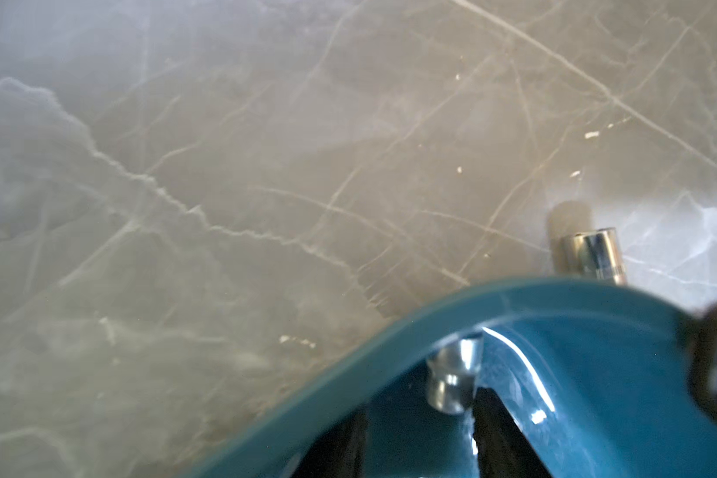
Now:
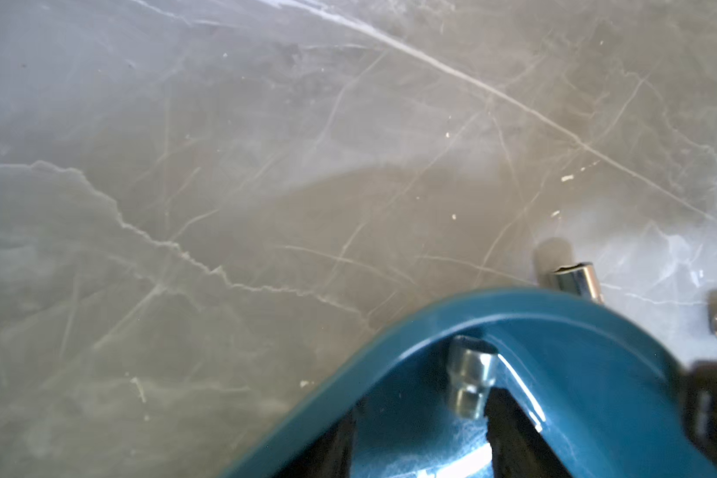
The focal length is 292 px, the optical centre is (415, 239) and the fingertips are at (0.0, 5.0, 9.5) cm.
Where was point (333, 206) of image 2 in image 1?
[324, 148]
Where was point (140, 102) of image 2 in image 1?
[116, 20]
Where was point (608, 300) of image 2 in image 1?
[630, 274]
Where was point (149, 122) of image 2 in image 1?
[126, 43]
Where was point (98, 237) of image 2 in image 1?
[68, 165]
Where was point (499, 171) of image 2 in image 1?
[513, 122]
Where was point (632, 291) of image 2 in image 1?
[657, 267]
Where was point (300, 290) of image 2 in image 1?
[284, 238]
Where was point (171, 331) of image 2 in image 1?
[143, 272]
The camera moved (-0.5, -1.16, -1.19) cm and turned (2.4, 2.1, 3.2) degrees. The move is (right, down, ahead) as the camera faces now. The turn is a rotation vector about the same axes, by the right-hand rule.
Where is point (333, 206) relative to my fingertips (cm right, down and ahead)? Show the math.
Same point in image 1: (324, 148)
Lens distortion: small
Corrected for the turn = (324, 148) rotated by (-2.4, -2.1, -3.2) degrees = (309, 166)
Disparity in y = 166 - 206 = -40 px
Pixels from centre = 166 - 239 = -73 px
Depth = (focal length * move down - pixels from centre * move ahead) / disparity = (292 * (-1.16) - (-73) * (-1.19)) / (-40) = (-338.72 - 86.87) / (-40) = -425.59 / (-40) = 10.6 cm
Right of the camera = (x - centre x) * depth / focal length = (333 - 415) * 10.6 / 292 = -3.0 cm
Down from the camera = (y - centre y) * depth / focal length = (206 - 239) * 10.6 / 292 = -1.2 cm
From the fingertips = (right, down, depth) - fingertips = (-3.0, -1.2, 10.6) - (0.0, 5.0, 9.5) = (-3.0, -6.2, 1.1) cm
Would closing now pinch that exact spot? no
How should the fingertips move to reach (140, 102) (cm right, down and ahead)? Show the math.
Same point in image 1: (116, 20)
Lens distortion: small
Corrected for the turn = (116, 20) rotated by (-2.4, -2.1, -3.2) degrees = (91, 48)
Disparity in y = 48 - 102 = -54 px
Pixels from centre = 48 - 239 = -191 px
Depth = (focal length * move down - pixels from centre * move ahead) / disparity = (292 * (-1.16) - (-191) * (-1.19)) / (-54) = (-338.72 - 227.29) / (-54) = -566.01 / (-54) = 10.5 cm
Right of the camera: about -9.9 cm
Down from the camera: about -4.6 cm
From the fingertips = (right, down, depth) - fingertips = (-9.9, -4.6, 10.5) - (0.0, 5.0, 9.5) = (-9.9, -9.6, 1.0) cm
Would closing now pinch that exact spot? no
